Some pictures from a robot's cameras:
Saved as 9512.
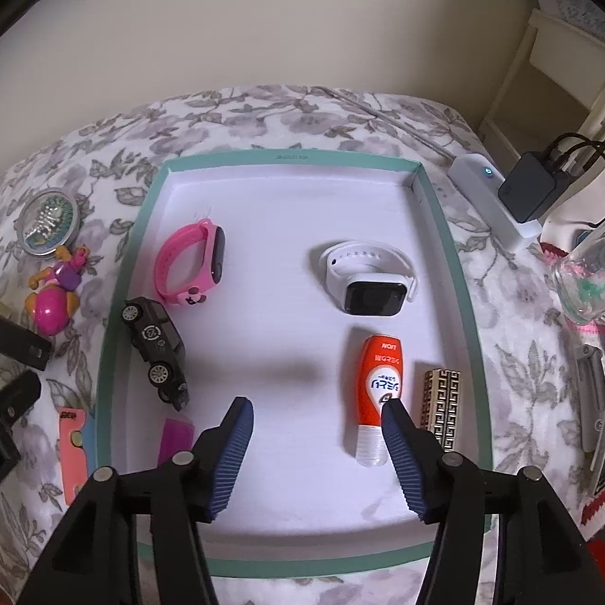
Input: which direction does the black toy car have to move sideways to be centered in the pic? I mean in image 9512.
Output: right
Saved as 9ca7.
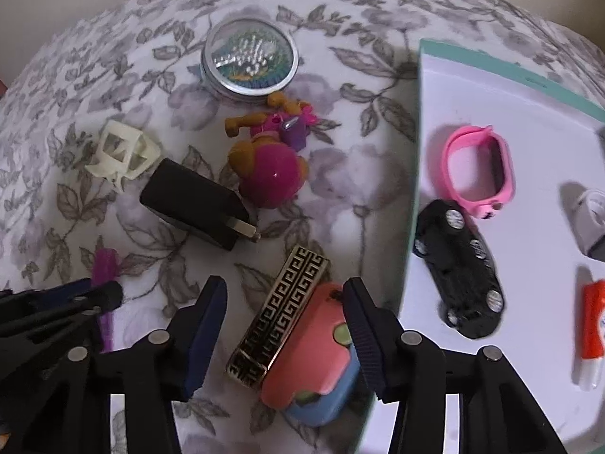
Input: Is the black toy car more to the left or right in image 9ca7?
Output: right
